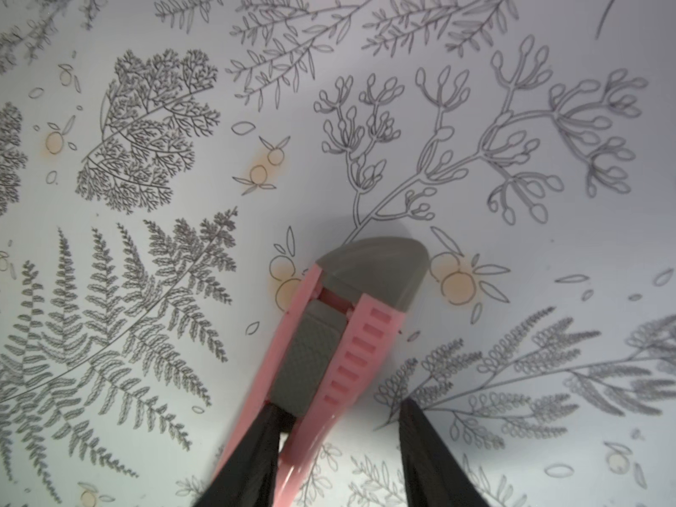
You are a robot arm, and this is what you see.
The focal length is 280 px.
Figure out the three-component gripper-frame offset to the floral table cover at (541, 307). [inches]
2.5 inches to the right, 1.3 inches up, 0.5 inches forward.
